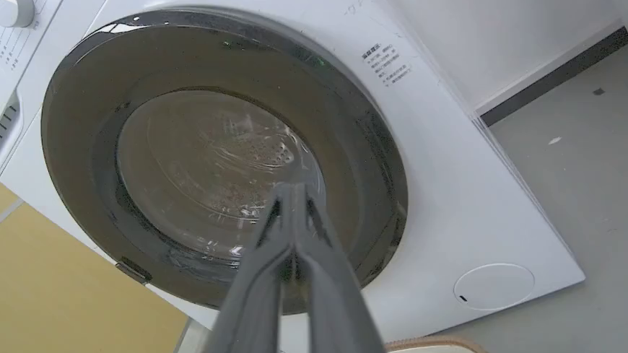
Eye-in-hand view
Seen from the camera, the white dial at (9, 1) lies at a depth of 365 mm.
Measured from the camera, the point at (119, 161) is 490 mm away.
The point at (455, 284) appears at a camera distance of 561 mm.
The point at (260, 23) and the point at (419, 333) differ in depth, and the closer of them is the point at (260, 23).
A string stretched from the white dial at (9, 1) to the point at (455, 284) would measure 695 mm.
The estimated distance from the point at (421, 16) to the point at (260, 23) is 600 mm.
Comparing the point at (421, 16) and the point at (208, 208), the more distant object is the point at (421, 16).
